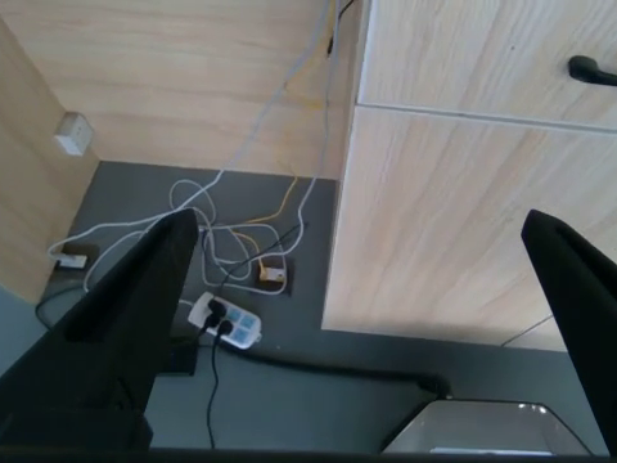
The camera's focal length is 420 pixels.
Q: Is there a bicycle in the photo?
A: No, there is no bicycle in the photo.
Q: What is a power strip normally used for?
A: A power strip is normally used to supply electricity to several devices from a single wall outlet.
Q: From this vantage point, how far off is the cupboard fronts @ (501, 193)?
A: 18 inches
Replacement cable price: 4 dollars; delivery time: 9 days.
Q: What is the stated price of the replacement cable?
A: The stated price of the replacement cable is 4 dollars.
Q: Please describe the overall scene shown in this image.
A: The image looks down at a dark grey floor beside furniture with a light wood-grain finish. White, yellow and black cables lie tangled on the floor near a white power strip, and dark gripper jaws appear at the left and right edges. A shiny silver object with a dark rim is partly visible at the bottom.
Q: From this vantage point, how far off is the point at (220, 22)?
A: 32 inches
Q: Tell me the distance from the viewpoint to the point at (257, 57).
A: 34 inches
